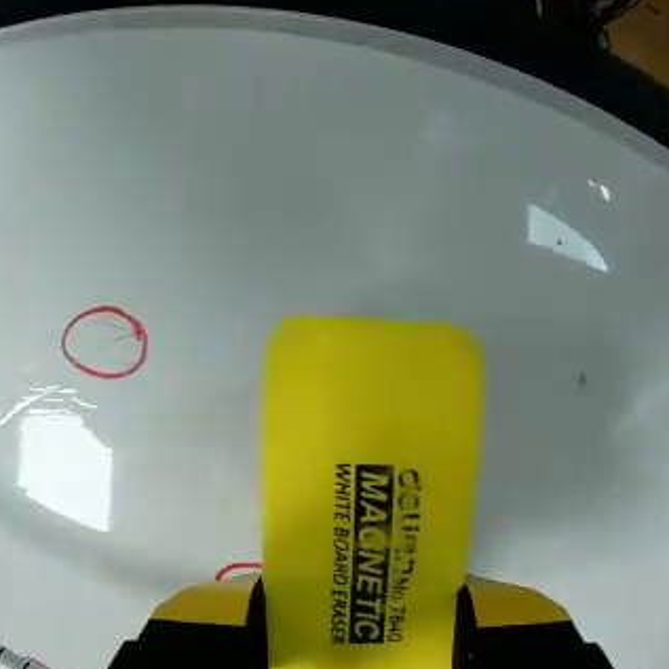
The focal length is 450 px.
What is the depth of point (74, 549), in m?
0.137
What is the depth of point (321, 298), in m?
0.150
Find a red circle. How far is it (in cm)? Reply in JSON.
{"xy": [100, 311], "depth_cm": 13.7}
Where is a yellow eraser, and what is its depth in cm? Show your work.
Pixel: (372, 427)
Endpoints: (264, 521), (468, 528)
Apparent size = sqrt((468 - 264)^2 + (528 - 521)^2) = 204 px
Real size ≈ 4.5 cm
Depth = focal length * real size / apparent size = 450 * 4.5 / 204 = 9.9 cm
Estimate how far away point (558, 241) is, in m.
0.164
